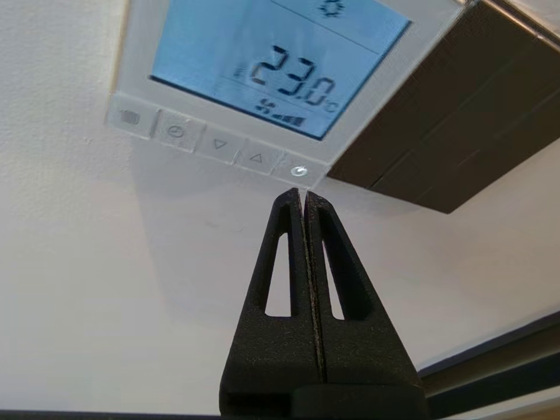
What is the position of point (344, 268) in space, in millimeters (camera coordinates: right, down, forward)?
(17, 16, 101)

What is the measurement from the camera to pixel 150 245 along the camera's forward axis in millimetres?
218

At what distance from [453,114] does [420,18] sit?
0.046 meters

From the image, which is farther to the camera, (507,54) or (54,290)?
(54,290)

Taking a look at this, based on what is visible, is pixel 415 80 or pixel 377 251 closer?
pixel 415 80

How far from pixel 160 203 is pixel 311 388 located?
0.481ft

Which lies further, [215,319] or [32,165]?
[215,319]

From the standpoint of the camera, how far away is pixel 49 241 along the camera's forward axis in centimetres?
20.7

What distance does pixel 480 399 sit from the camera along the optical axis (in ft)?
2.093

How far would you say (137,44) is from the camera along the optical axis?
0.360ft

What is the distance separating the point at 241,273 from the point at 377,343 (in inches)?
7.05

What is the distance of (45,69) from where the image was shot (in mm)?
131

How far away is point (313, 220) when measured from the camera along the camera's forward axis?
0.111 meters

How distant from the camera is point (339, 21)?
109 millimetres

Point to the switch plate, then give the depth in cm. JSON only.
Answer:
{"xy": [472, 117], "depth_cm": 14.5}

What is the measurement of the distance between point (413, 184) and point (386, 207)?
0.031 meters

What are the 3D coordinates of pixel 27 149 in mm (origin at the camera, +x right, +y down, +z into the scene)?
(-107, -26, 158)

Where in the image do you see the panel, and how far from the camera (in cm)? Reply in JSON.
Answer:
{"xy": [282, 87], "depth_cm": 12.5}

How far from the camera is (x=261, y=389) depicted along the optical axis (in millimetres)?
68
